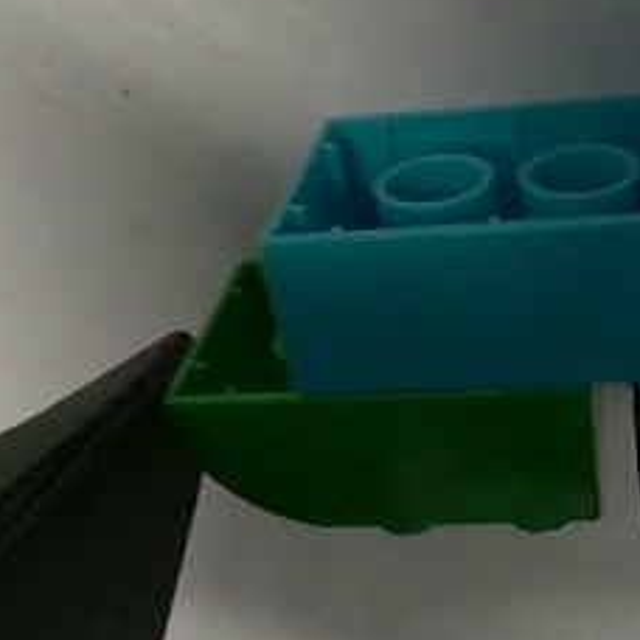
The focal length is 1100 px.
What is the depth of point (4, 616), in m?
0.087
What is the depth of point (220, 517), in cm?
17.2
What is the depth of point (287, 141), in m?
0.138
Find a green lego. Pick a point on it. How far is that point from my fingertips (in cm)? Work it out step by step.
Where the fingertips would meet: at (420, 363), depth: about 14.9 cm
Green lego: at (475, 456), depth: about 11.9 cm
Forward = object depth - fingertip depth = 11.9 - 14.9 = -3.0 cm
Right of the fingertips: about 0.7 cm
Down from the fingertips: about 0.7 cm
Total distance = sqrt(forward^2 + right^2 + down^2) = sqrt((-3.0)^2 + 0.7^2 + 0.7^2) = 3.2 cm
